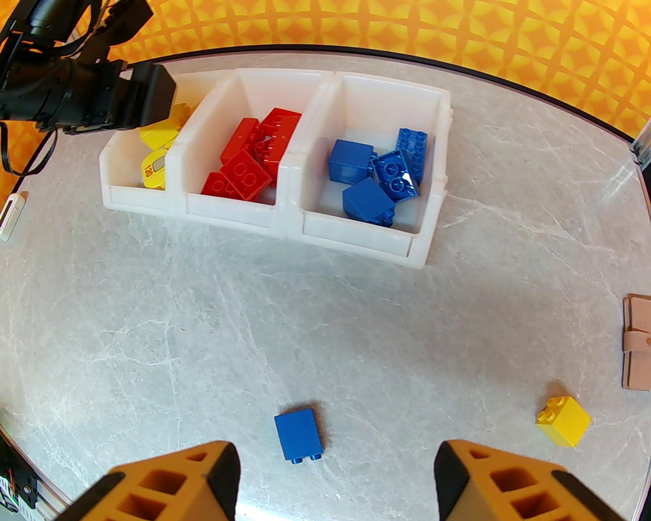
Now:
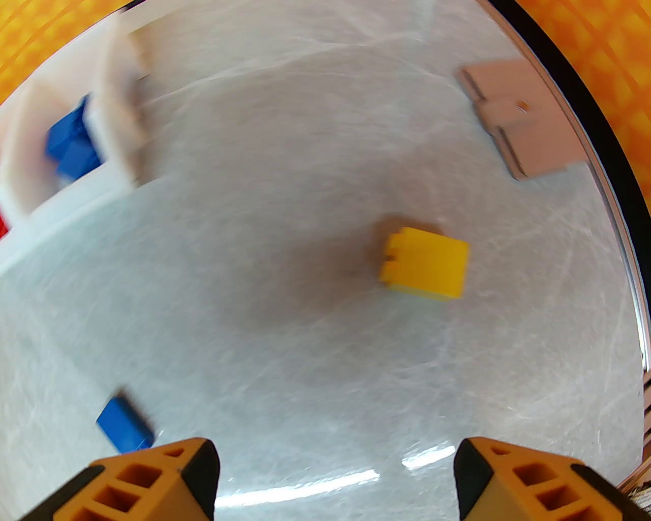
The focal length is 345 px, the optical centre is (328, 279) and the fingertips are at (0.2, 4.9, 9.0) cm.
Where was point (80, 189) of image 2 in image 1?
[375, 235]
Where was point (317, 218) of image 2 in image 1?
[521, 362]
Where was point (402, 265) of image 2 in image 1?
[560, 416]
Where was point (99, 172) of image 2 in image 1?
[403, 236]
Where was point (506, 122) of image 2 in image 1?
[635, 349]
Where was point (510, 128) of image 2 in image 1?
[635, 353]
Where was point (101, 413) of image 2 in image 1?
[283, 413]
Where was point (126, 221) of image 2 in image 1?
[388, 280]
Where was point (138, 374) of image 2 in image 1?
[340, 400]
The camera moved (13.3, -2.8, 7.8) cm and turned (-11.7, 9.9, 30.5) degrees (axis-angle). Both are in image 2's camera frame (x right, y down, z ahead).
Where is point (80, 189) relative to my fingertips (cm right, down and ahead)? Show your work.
Match in image 1: (375, 235)
Lens distortion: too large to triangulate
Depth by eye ≈ 18.3 cm
Right of the camera ≈ -17.4 cm
Down from the camera ≈ -6.3 cm
From the fingertips = (right, down, depth) − fingertips = (-17.4, -6.3, 18.3) − (0.2, 4.9, 9.0) = (-17.6, -11.2, 9.3) cm
Between the fingers? no
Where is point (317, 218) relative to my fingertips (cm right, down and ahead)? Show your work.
Match in image 1: (521, 362)
Lens distortion: too large to triangulate
Depth by eye ≈ 21.4 cm
Right of the camera = (x − centre x) × depth ÷ focal length = (317 − 328) × 21.4 ÷ 345 = -0.7 cm
Down from the camera = (y − centre y) × depth ÷ focal length = (218 − 279) × 21.4 ÷ 345 = -3.8 cm
From the fingertips = (right, down, depth) − fingertips = (-0.7, -3.8, 21.4) − (0.2, 4.9, 9.0) = (-0.9, -8.7, 12.4) cm
Between the fingers? no
